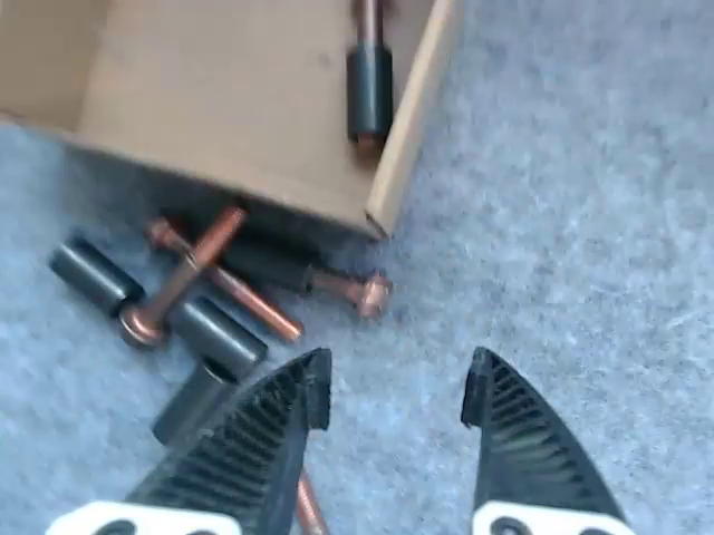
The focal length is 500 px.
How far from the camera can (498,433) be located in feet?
0.308

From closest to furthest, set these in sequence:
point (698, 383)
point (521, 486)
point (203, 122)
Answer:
point (521, 486), point (698, 383), point (203, 122)

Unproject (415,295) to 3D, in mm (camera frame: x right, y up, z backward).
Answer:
(18, -11, -196)

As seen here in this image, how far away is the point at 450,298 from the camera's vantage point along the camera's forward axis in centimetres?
19.4

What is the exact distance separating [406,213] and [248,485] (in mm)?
133

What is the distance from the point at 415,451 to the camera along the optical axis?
0.636ft

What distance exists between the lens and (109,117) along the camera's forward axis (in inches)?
8.37

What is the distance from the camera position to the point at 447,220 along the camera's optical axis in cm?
19.6

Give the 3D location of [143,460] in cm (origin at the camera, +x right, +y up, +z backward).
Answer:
(-9.3, -7.9, -20.7)

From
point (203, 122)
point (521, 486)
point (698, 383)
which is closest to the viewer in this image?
point (521, 486)

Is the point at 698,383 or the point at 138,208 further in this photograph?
the point at 138,208

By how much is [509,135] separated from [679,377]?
0.109m

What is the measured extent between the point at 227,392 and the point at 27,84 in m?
0.137

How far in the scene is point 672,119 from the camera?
0.187 m

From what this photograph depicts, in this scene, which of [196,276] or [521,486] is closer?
[521,486]

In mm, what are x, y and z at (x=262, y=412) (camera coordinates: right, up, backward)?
(-21, -29, -100)

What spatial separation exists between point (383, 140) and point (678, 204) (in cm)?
11.1

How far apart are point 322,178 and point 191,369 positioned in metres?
0.094

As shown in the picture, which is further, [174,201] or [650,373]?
[174,201]

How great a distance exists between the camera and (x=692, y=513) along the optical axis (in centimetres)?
18.1

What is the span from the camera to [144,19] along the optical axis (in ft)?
0.697

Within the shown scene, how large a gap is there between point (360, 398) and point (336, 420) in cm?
1.3

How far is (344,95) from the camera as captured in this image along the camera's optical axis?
200 millimetres
